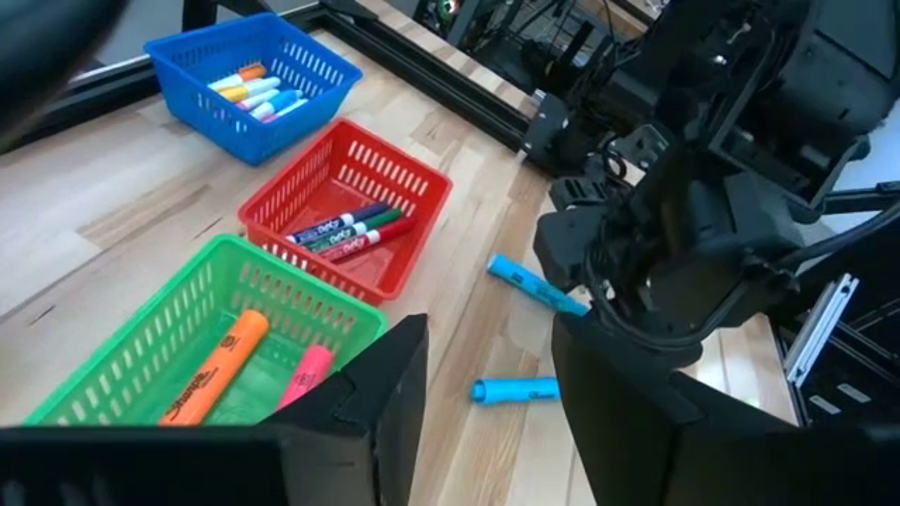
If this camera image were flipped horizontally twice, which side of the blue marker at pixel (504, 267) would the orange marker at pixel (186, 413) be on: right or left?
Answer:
left
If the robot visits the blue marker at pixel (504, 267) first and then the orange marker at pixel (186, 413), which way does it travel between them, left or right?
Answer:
left
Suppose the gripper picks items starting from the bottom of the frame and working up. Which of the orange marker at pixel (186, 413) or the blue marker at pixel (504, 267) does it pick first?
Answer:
the orange marker
